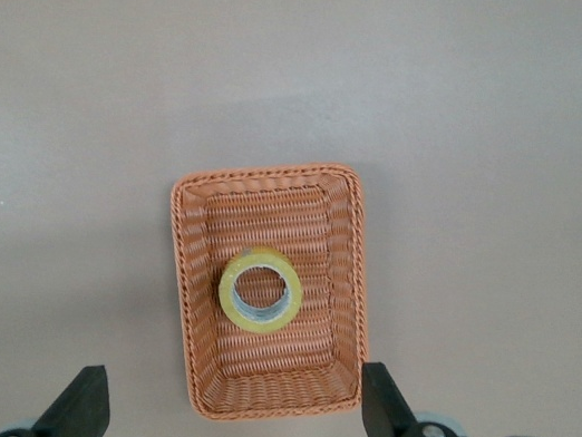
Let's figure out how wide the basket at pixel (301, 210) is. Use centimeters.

The basket at pixel (301, 210) measures 24.2cm across.

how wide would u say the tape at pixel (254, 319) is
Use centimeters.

The tape at pixel (254, 319) is roughly 11.5cm across.

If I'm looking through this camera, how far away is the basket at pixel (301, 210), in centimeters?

The distance between the lens and the basket at pixel (301, 210) is 61.0cm.

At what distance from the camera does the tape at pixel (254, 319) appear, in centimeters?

The tape at pixel (254, 319) appears at a camera distance of 59.3cm.

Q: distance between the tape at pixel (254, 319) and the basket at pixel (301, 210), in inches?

The distance separating the tape at pixel (254, 319) and the basket at pixel (301, 210) is roughly 6.5in.

